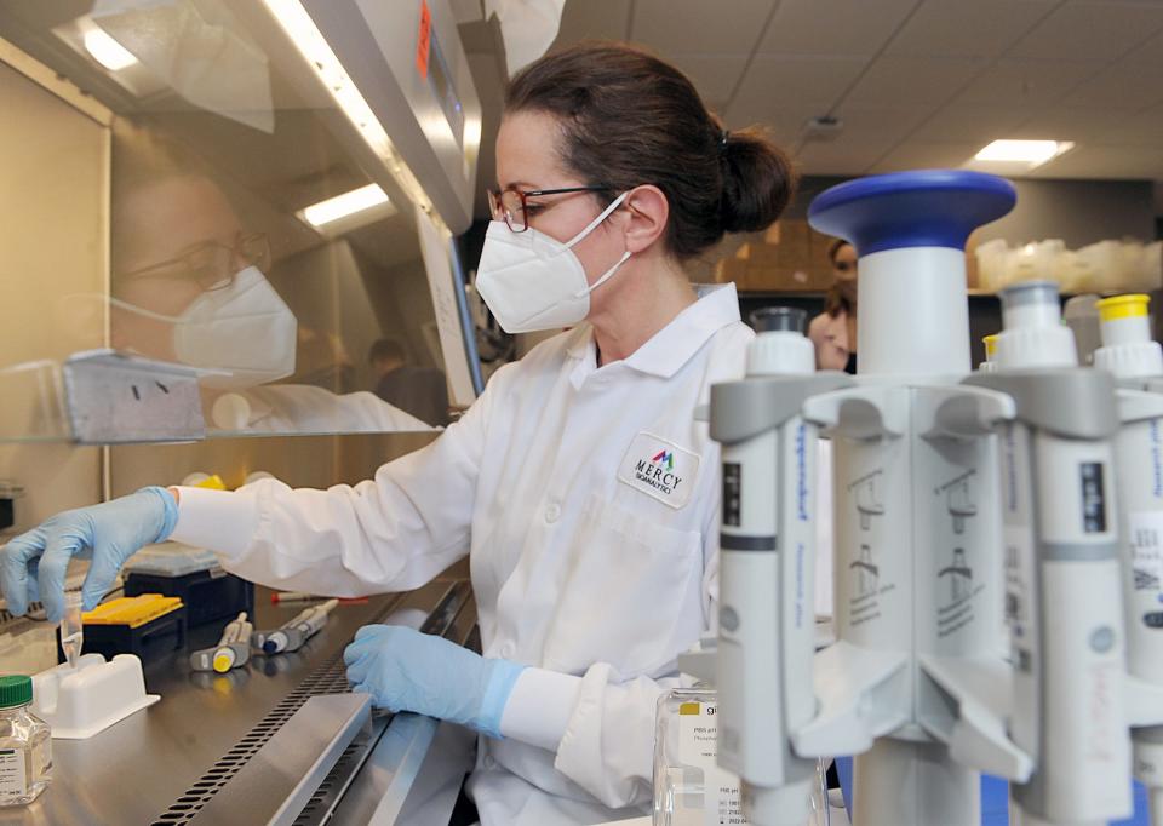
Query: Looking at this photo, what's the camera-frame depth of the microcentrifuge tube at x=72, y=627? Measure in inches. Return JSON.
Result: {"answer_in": 35.3}
